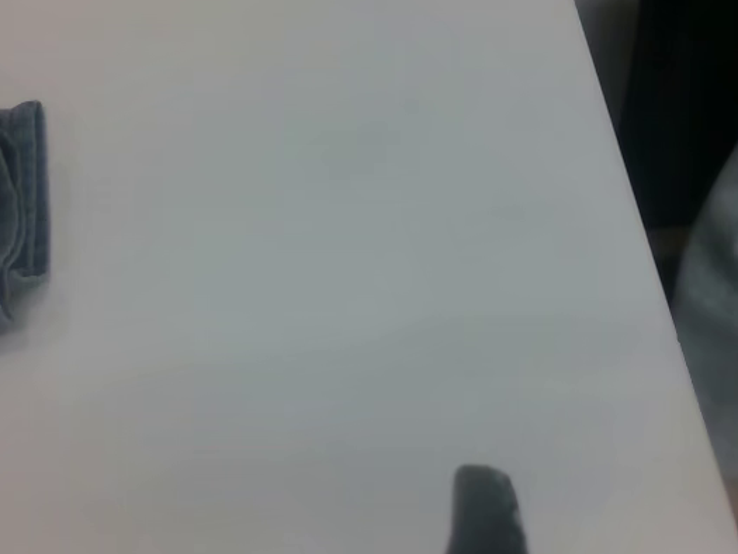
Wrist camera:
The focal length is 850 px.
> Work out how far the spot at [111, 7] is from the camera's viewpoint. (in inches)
25.3 inches or so.
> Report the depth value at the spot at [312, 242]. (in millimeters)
Somewhere near 508 millimeters.
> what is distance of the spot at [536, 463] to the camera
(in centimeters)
Maybe 42.2 centimeters.
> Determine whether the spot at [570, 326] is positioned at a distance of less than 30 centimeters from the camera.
No
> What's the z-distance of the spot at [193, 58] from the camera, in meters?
Roughly 0.607 meters from the viewpoint.
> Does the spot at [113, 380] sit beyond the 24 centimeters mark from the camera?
Yes
